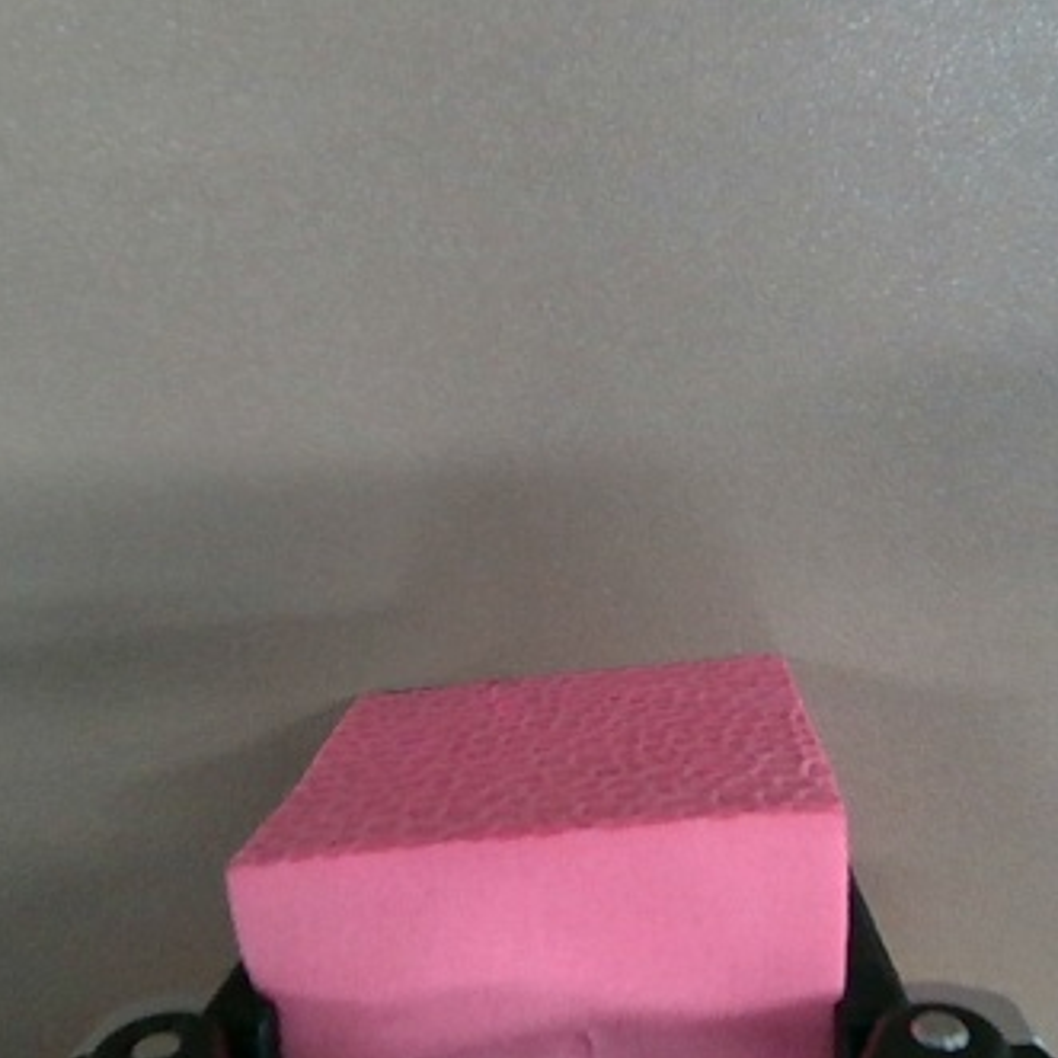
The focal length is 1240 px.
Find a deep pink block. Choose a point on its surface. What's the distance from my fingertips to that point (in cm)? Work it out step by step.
Where the fingertips would meet: at (578, 912), depth ≈ 16.4 cm
Deep pink block: at (541, 906), depth ≈ 11.7 cm
Ahead = object depth - fingertip depth = 11.7 - 16.4 = -4.7 cm
Right of the fingertips ≈ 0.0 cm
Down from the fingertips ≈ -1.8 cm
Straight-line distance = √(ahead² + right² + down²) = √((-4.7)² + 0.0² + (-1.8)²) = 5.0 cm
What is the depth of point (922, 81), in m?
0.16
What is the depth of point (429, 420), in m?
0.17
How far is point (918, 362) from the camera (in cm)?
16.8
